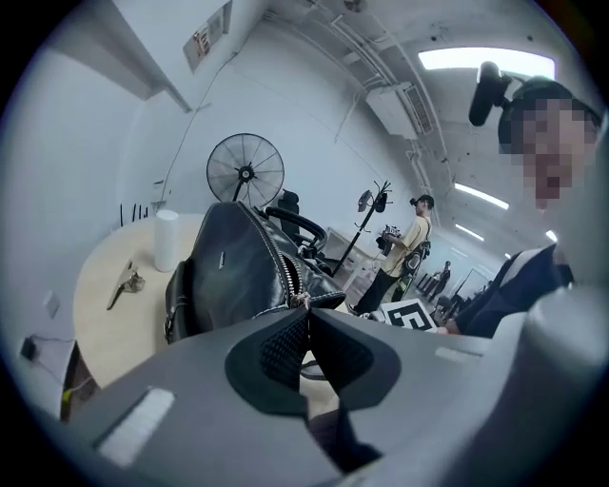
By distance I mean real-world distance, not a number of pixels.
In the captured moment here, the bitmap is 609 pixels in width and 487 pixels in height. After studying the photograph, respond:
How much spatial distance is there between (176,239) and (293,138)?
185.0 cm

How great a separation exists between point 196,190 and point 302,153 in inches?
55.37

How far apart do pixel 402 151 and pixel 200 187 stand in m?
3.75

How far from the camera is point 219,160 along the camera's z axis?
3.760 ft

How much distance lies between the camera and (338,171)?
7.083 ft

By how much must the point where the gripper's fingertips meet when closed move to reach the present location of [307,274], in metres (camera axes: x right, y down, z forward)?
(-0.007, -0.017, 0.035)

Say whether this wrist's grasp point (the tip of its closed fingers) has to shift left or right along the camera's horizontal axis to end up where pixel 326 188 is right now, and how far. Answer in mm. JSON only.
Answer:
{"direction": "right", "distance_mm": 318}

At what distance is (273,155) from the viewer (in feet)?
4.43

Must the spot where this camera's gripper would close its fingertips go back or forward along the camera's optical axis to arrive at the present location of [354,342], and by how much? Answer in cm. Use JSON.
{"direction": "back", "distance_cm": 4.6}

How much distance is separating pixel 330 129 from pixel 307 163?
61.4 cm

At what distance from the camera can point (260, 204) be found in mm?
1562

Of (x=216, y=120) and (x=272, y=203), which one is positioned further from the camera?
(x=272, y=203)

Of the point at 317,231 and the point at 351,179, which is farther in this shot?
the point at 351,179

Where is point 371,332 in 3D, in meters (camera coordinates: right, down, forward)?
(0.034, 0.049, 0.064)

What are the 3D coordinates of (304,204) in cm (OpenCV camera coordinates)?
(-3.9, -54.8, 218.3)

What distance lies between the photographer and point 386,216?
3269 mm

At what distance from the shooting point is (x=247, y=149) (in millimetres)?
1217

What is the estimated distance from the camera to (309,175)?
78.16 inches

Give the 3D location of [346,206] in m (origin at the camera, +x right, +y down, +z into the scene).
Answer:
(0.753, -0.608, 2.595)

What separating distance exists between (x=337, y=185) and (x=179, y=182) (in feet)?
7.24

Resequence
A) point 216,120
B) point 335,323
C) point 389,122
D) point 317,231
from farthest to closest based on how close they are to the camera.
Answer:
1. point 389,122
2. point 216,120
3. point 317,231
4. point 335,323

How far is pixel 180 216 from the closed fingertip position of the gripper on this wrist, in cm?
87.4

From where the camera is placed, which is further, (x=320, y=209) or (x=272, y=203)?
(x=320, y=209)

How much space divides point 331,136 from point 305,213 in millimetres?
1239

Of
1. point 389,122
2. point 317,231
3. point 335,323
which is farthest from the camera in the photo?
point 389,122

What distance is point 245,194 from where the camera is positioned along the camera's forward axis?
144.7 cm

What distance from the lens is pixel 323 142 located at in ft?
5.94
